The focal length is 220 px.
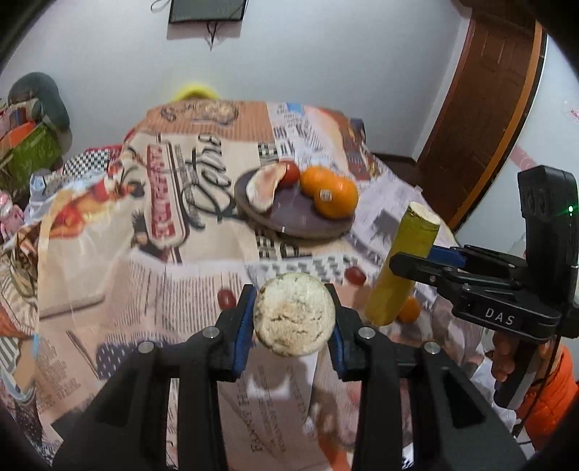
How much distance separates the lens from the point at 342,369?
6.5 cm

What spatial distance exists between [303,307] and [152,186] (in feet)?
1.086

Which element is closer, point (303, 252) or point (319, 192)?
point (303, 252)

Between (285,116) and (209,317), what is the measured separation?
563mm

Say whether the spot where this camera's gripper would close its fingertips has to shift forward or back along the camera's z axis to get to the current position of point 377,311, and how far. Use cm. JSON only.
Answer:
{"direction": "forward", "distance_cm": 5.0}

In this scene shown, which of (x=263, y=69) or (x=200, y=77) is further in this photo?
(x=263, y=69)

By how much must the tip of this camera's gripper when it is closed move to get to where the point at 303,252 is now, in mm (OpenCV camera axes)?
(17, -10, 161)

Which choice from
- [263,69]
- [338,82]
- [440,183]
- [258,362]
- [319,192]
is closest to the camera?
[258,362]

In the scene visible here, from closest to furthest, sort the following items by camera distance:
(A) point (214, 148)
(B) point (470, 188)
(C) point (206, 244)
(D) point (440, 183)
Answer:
(C) point (206, 244)
(A) point (214, 148)
(B) point (470, 188)
(D) point (440, 183)

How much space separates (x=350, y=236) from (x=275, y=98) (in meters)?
1.264

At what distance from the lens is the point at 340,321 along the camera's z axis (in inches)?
3.38

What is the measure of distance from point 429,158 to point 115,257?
95.70 inches

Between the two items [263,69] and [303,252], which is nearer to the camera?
[303,252]

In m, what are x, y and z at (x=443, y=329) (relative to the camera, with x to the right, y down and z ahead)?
(0.216, 0.135, 0.239)

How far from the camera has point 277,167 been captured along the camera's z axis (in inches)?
13.87

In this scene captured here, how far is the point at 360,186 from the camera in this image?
43.7 cm

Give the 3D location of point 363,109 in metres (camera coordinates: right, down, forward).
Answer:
(0.569, -0.965, 1.481)

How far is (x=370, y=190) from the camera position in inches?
17.10

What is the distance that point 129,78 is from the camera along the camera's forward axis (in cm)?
76.5

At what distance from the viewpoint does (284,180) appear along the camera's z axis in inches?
14.56

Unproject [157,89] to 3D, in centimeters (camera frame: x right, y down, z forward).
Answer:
(-75.9, -82.2, 90.4)

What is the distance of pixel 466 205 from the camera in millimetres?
1027

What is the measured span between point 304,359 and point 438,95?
7.948 feet

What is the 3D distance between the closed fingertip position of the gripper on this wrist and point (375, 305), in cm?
9.8

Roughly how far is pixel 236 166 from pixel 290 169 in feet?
0.392

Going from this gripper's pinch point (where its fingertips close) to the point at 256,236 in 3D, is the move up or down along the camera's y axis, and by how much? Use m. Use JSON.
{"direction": "up", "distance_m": 0.031}

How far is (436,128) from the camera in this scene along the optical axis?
1657mm
